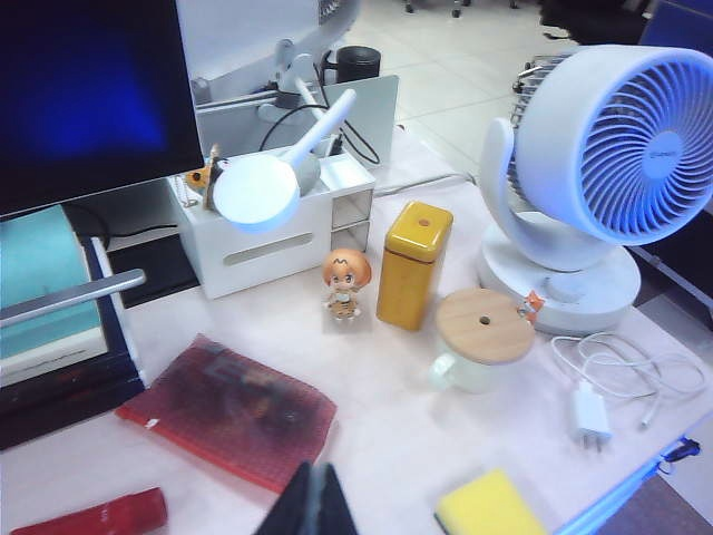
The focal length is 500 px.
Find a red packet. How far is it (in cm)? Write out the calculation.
Position in the image: (246, 417)
Edge pixels: (204, 458), (252, 361)
Size in pixels = √((252 − 204)² + (458 − 361)²) = 108 px
Physical size ≈ 10.3 cm
Depth = focal length × physical size / size in pixels = 500 × 10.3 / 108 = 47.7 cm
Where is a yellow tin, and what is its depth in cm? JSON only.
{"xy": [417, 236], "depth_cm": 55.3}
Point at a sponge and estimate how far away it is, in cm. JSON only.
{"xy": [486, 506], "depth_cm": 44.5}
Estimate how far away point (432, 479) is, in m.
0.491
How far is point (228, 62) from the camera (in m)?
0.746
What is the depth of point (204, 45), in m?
0.701
